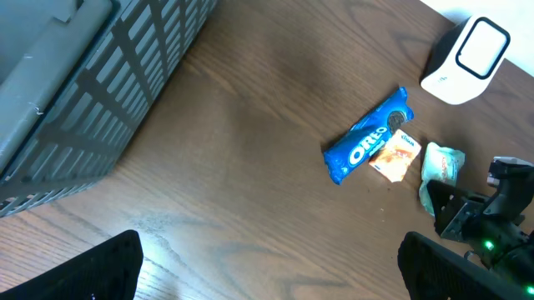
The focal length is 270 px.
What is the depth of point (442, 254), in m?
0.074
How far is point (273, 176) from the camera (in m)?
0.405
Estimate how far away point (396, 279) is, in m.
0.432
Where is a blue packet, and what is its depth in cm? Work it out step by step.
Pixel: (371, 132)
Opposite edges: (358, 121), (381, 148)
Apparent size = sqrt((381 - 358)^2 + (148 - 121)^2) = 35 px
Physical size: about 5.6 cm
Distance = focal length * physical size / apparent size = 270 * 5.6 / 35 = 43.2 cm
